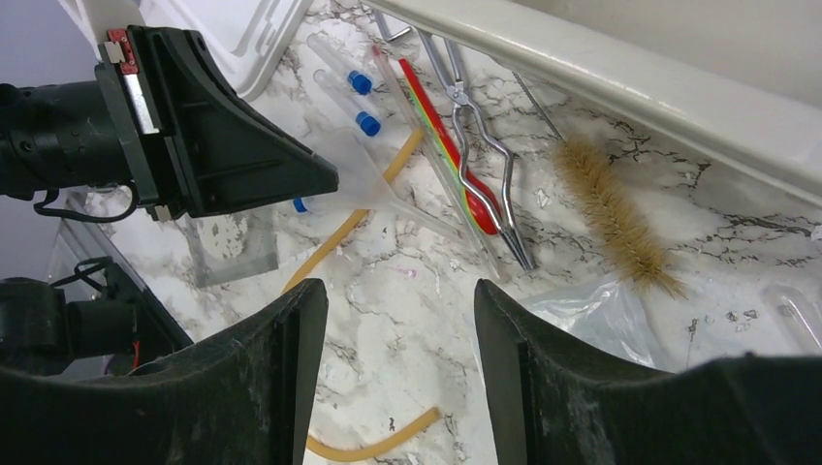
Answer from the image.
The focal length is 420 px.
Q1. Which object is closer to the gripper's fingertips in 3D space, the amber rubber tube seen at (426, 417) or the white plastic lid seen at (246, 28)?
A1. The amber rubber tube.

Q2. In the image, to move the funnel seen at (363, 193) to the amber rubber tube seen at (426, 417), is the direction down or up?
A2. Down.

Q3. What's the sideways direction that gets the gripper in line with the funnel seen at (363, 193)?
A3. Left.

